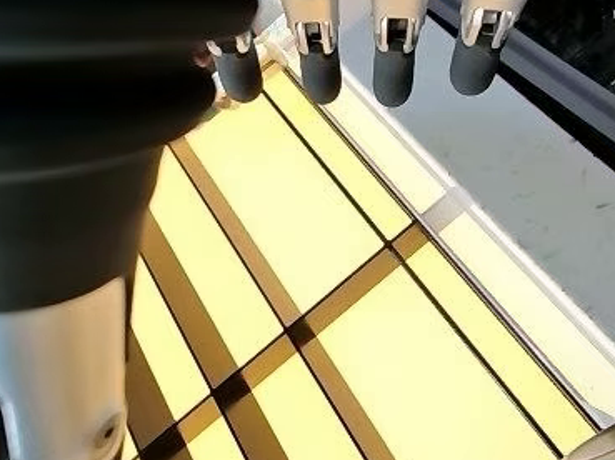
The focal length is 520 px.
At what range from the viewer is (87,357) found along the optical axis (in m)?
0.07

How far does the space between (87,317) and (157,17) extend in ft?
0.12

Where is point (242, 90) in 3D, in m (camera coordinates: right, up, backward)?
(-0.020, 0.043, -0.162)

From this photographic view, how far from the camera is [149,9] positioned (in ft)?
0.17

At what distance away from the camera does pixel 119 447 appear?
8.5 cm

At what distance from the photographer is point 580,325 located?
0.428 ft

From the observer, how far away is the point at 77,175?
0.05 meters

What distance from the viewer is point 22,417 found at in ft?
0.23

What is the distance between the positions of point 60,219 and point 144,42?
0.80 inches

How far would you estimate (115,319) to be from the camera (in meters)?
0.07

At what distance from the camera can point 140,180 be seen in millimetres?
61

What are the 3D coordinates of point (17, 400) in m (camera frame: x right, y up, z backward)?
(-0.037, -0.022, -0.068)

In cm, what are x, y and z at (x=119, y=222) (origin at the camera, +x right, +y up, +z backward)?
(-2.2, 0.1, -6.2)

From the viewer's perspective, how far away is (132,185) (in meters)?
0.06
